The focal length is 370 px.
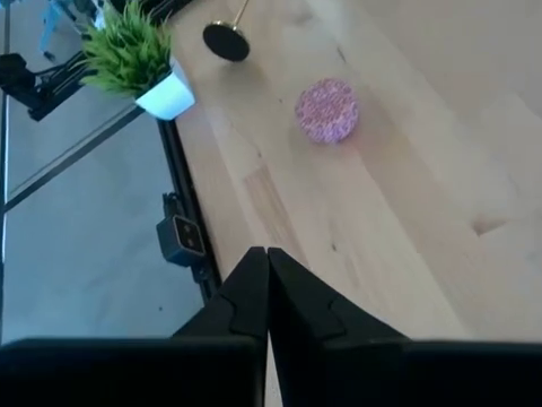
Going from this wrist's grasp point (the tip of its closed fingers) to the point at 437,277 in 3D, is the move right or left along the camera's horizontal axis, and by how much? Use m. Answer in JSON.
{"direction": "right", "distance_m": 0.139}

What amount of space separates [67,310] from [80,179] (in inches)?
27.62

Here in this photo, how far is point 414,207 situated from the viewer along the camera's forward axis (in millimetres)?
349

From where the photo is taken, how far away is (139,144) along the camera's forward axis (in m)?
1.826

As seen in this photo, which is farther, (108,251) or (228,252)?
(108,251)

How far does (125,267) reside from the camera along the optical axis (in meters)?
1.580

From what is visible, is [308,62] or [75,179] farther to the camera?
[75,179]

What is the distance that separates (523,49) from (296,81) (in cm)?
22.3

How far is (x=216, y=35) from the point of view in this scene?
0.471m

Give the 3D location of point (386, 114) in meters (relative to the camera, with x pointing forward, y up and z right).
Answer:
(0.393, 0.092, 0.119)

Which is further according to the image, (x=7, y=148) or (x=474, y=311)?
(x=7, y=148)

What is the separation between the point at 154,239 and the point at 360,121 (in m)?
1.343

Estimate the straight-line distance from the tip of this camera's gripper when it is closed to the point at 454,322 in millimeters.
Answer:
256

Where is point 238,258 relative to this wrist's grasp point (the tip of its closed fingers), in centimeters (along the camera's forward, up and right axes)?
(29.3, -4.2, -3.6)

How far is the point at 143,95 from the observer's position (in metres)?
0.461

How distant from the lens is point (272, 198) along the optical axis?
0.412 m

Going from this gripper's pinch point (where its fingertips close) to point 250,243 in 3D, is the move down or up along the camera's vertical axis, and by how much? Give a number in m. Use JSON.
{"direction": "down", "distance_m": 0.026}

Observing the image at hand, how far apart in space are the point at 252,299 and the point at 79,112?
245.9cm

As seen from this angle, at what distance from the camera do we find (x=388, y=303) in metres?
0.329

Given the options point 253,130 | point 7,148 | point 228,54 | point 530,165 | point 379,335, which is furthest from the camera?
point 7,148

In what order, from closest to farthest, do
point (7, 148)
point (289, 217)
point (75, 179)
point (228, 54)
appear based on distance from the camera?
point (289, 217)
point (228, 54)
point (75, 179)
point (7, 148)

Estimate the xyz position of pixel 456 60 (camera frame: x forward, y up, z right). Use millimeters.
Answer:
(383, 142, 184)

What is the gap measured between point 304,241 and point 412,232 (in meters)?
0.101

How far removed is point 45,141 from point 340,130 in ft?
7.810

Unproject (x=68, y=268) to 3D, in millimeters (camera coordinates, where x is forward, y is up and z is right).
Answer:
(1718, -321, -1000)

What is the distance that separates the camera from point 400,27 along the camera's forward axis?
1.389ft

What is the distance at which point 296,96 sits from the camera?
17.64 inches
